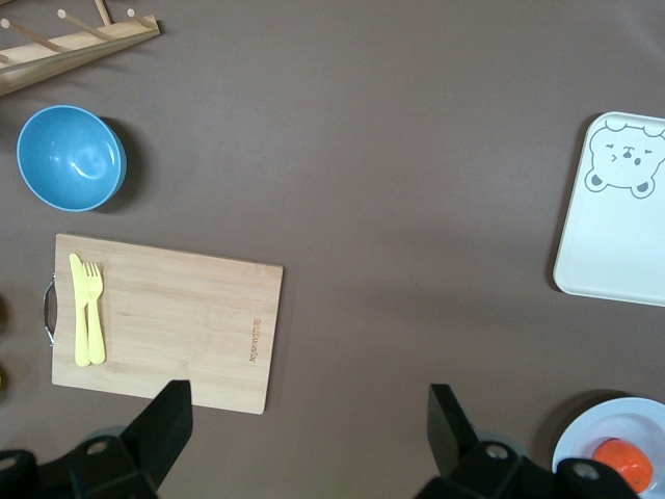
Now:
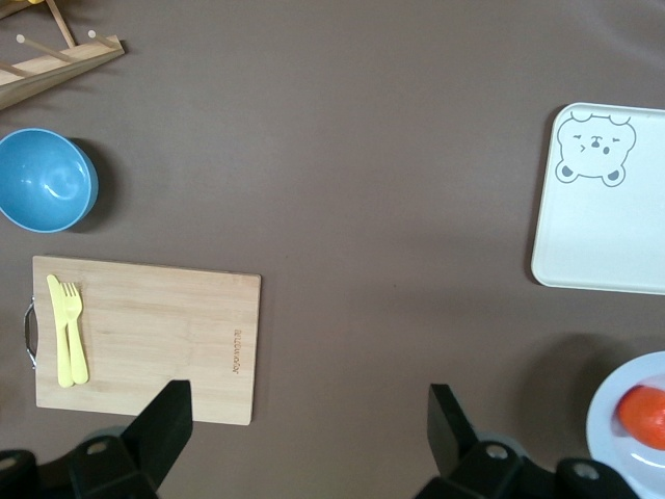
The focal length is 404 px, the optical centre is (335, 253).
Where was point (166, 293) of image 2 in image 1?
[188, 279]
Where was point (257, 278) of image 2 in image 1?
[279, 268]
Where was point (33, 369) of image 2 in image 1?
[51, 346]
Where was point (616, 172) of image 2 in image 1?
[646, 183]
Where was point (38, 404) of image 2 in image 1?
[54, 382]
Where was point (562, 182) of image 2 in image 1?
[591, 191]
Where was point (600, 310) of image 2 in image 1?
[618, 320]
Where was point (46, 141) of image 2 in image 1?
[76, 119]
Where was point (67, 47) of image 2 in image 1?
[102, 24]
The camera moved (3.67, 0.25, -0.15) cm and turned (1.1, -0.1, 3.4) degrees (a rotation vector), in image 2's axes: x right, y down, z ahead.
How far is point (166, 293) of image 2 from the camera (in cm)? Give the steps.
Same point in image 1: (188, 279)
Lens distortion: small
With the camera's turn undone = (188, 279) rotated by (-1.1, 0.1, -3.4) degrees = (191, 295)
Shift in x = 191 - 166 = 25 px
Pixels from centre = 191 - 335 = -144 px
Depth = (focal length × move right - pixels from centre × move ahead) / shift = (404 × 3.67 - (-144) × (-0.15)) / 25 = (1482.68 - 21.6) / 25 = 1461.08 / 25 = 58.4 cm
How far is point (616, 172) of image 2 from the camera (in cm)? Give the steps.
Same point in image 1: (646, 183)
Lens distortion: small
With the camera's turn undone = (646, 183) rotated by (-1.1, 0.1, -3.4) degrees = (642, 173)
Shift in x = 642 - 616 = 26 px
Pixels from centre = 642 - 335 = 307 px
Depth = (focal length × move right - pixels from centre × move ahead) / shift = (404 × 3.67 - 307 × (-0.15)) / 26 = (1482.68 - (-46.05)) / 26 = 1528.73 / 26 = 58.8 cm
